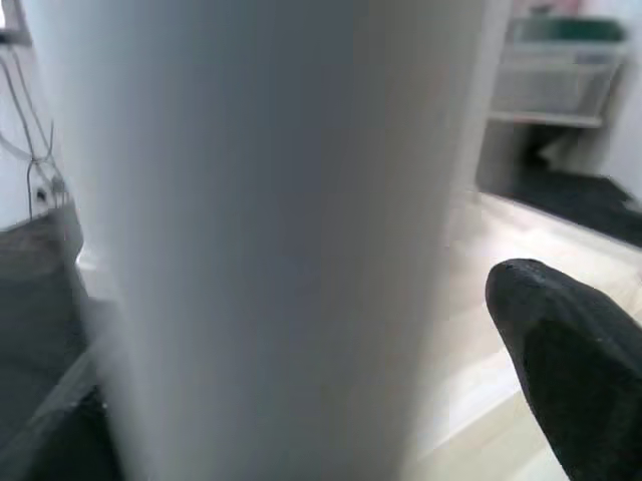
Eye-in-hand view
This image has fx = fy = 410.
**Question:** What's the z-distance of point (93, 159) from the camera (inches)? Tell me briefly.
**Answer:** Relative to the camera, point (93, 159) sits at a depth of 1.9 in.

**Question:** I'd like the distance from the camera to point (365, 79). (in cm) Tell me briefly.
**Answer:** The range from the camera to point (365, 79) is 5.0 cm.

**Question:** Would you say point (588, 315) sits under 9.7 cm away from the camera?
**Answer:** yes

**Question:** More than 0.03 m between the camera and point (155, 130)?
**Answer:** yes

